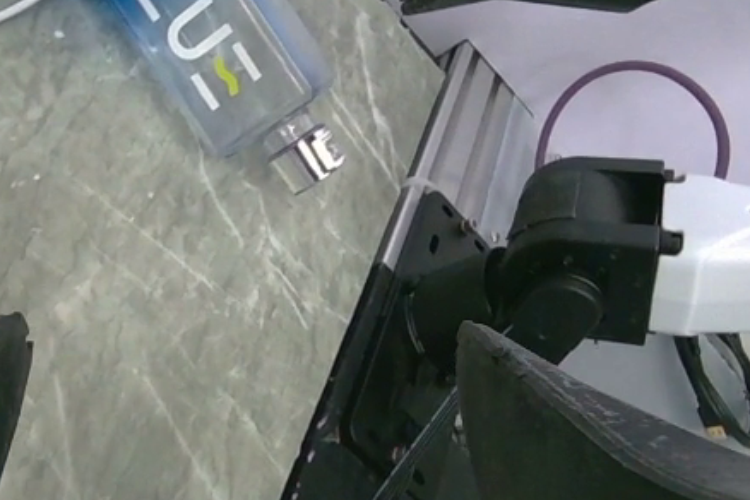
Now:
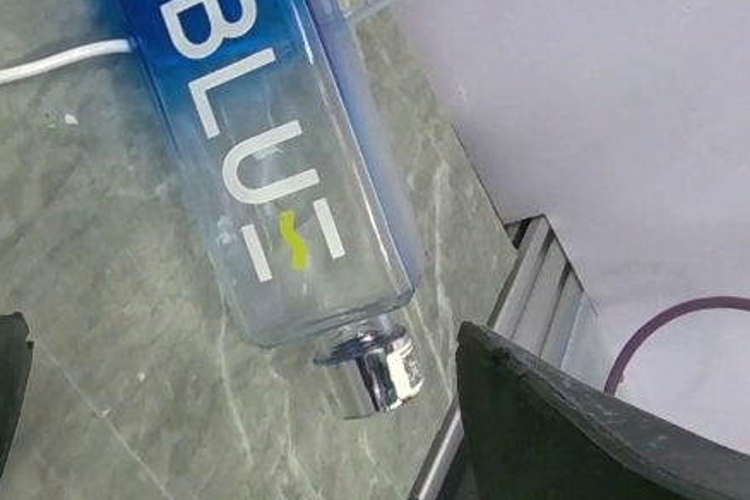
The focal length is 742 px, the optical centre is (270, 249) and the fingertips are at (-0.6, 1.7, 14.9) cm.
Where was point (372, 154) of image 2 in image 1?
[264, 2]
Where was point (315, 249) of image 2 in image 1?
[242, 77]
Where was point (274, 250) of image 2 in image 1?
[216, 86]
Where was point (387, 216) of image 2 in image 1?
[282, 39]
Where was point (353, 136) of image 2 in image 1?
out of view
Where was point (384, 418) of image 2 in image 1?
[342, 205]
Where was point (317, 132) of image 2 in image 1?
out of view
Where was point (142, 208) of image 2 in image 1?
[124, 85]
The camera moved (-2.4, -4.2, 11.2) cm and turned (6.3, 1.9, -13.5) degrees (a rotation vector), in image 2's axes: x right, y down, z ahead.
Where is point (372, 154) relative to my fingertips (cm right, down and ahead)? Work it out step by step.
In image 1: (264, 2)
Lens distortion: small
Without the rotation = (264, 2) rotated by (-6.3, -1.9, 13.5) degrees = (287, 92)
Parallax in x = 287 - 372 = -85 px
Pixels from centre = 287 - 270 = 17 px
Depth = (focal length × move right - pixels from centre × move ahead) / parallax = (742 × (-2.4) - 17 × 11.2) / (-85) = (-1780.8 - 190.4) / (-85) = -1971.2 / (-85) = 23.2 cm
Right of the camera = (x - centre x) × depth / focal length = (372 - 270) × 23.2 / 742 = 3.2 cm
Down from the camera = (y - centre y) × depth / focal length = (154 - 249) × 23.2 / 742 = -3.0 cm
Offset = (right, down, depth) - fingertips = (3.2, -3.0, 23.2) - (-0.6, 1.7, 14.9) = (3.8, -4.7, 8.3) cm
If I closed now, would that point be between the fingertips? no
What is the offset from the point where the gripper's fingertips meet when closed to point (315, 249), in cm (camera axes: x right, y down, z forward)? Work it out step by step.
In image 1: (242, 77)
Lens distortion: small
Without the rotation = (242, 77) rotated by (-6.3, -1.9, 13.5) degrees = (249, 156)
Parallax in y = 156 - 249 = -93 px
Pixels from centre = 156 - 249 = -93 px
Depth = (focal length × move down - pixels from centre × move ahead) / parallax = (742 × (-4.2) - (-93) × 11.2) / (-93) = (-3116.4 - (-1041.6)) / (-93) = -2074.8 / (-93) = 22.3 cm
Right of the camera = (x - centre x) × depth / focal length = (315 - 270) × 22.3 / 742 = 1.4 cm
Down from the camera = (y - centre y) × depth / focal length = (249 - 249) × 22.3 / 742 = 0.0 cm
Offset = (right, down, depth) - fingertips = (1.4, 0.0, 22.3) - (-0.6, 1.7, 14.9) = (2.0, -1.7, 7.4) cm
If I closed now, would that point be between the fingertips? no
